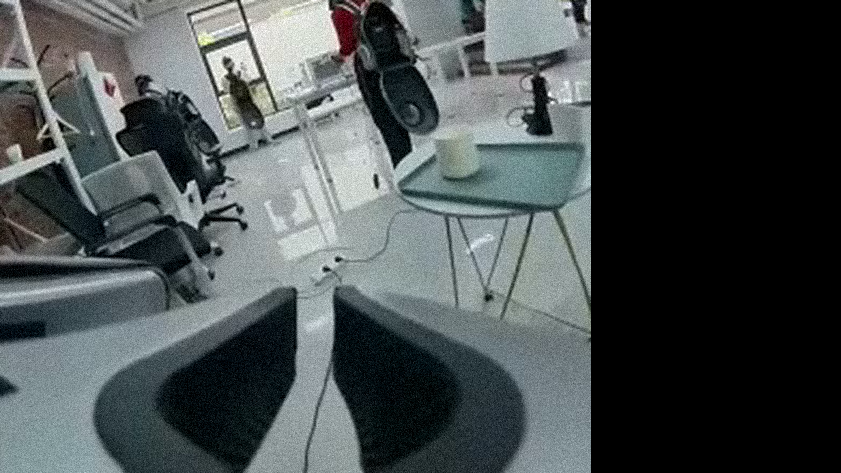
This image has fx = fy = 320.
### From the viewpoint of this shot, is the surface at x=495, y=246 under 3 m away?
yes

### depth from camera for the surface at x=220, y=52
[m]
4.0 m

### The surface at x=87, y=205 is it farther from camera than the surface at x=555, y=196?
yes

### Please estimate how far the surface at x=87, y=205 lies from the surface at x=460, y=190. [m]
1.7 m

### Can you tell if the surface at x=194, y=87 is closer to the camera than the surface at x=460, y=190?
no

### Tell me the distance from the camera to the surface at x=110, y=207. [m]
1.7 m

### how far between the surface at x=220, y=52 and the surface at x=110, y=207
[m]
3.4 m

